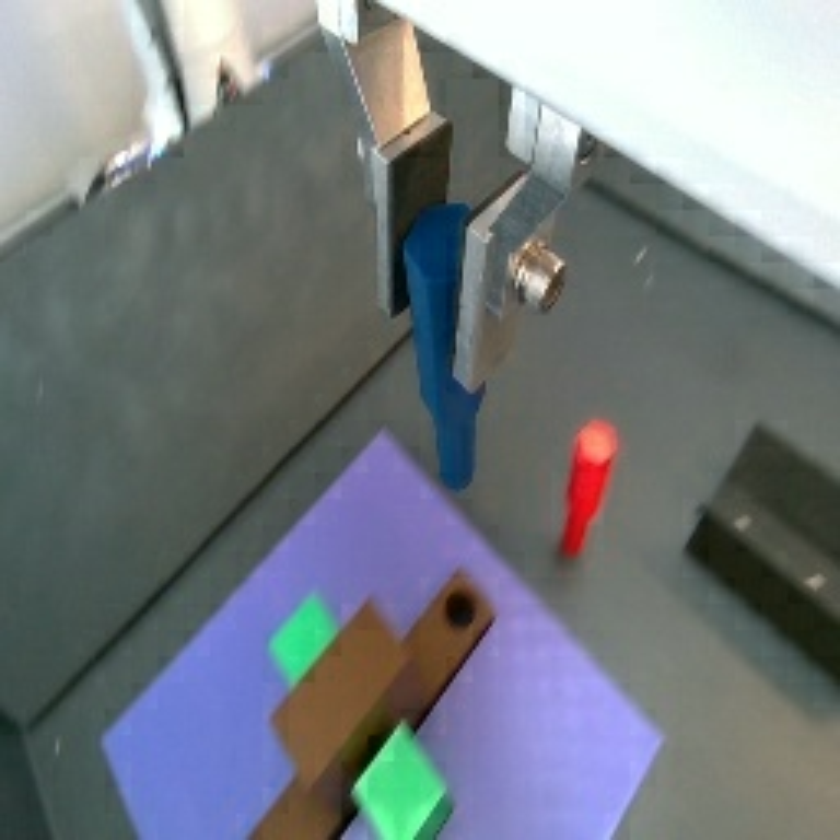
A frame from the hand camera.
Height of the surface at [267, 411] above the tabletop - 3 cm
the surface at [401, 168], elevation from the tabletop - 29 cm
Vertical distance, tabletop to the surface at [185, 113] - 12 cm
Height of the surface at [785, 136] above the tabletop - 33 cm
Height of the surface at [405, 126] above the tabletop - 29 cm
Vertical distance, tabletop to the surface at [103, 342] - 11 cm
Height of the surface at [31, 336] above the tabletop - 13 cm
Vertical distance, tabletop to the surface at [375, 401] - 0 cm
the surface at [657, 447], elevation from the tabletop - 0 cm
